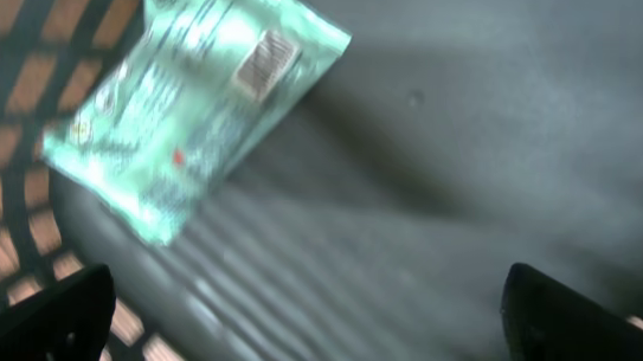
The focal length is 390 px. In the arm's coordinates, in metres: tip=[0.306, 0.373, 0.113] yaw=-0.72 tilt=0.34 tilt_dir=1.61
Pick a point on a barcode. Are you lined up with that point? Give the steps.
Barcode: at (264, 69)
Spot straight below the gripper: (344, 183)
Offset right in the picture: about -0.030 m
Offset up in the picture: about 0.052 m
Picture right, in the arm's axes = (cos(yaw), sin(yaw)) = (cos(-0.72), sin(-0.72)) = (0.752, -0.659)
Picture up, in the arm's axes = (-sin(yaw), cos(yaw)) = (0.659, 0.752)
Move = offset right * picture right + offset up * picture up = -0.030 * (0.752, -0.659) + 0.052 * (0.659, 0.752) = (0.012, 0.059) m
Goal = tip + move = (0.306, 0.373) + (0.012, 0.059) = (0.318, 0.432) m
Distance to move = sqrt(0.012^2 + 0.059^2) = 0.060 m
Lined up (within 0.02 m)? 0.060 >= 0.02, so no
